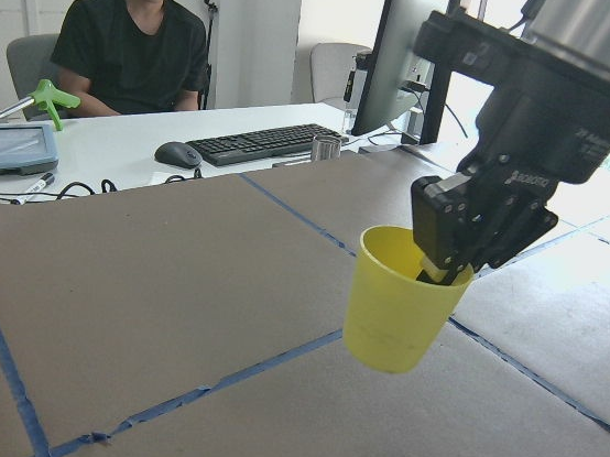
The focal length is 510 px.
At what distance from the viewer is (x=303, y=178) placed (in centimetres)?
86.6

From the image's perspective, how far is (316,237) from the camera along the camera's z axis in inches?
26.89

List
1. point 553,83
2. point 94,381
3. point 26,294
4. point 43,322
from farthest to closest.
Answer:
point 26,294 → point 43,322 → point 94,381 → point 553,83

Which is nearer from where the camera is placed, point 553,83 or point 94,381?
point 553,83

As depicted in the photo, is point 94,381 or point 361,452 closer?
point 361,452

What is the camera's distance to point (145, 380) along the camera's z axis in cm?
41.9

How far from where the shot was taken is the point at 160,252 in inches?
23.54

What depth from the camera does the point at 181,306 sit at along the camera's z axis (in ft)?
1.679

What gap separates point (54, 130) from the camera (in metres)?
1.197

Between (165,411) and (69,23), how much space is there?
1.444 metres

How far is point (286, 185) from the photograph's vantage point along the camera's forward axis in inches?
32.71

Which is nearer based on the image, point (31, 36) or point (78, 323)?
point (78, 323)

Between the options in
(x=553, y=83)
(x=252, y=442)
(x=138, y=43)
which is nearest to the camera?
(x=553, y=83)

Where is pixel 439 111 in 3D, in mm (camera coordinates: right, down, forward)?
(305, -264, 1159)

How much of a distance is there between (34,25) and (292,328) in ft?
7.244

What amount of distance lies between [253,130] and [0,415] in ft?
3.621

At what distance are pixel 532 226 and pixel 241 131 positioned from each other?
1.120m

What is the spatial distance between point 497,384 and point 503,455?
0.081 metres

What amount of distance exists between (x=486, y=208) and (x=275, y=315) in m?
0.268

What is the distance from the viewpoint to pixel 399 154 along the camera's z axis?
1055 millimetres

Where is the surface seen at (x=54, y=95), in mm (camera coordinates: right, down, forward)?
(-576, -306, 1169)

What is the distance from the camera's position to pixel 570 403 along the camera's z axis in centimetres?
46.0

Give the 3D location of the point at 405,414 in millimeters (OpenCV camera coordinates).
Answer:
(83, 153, 423)
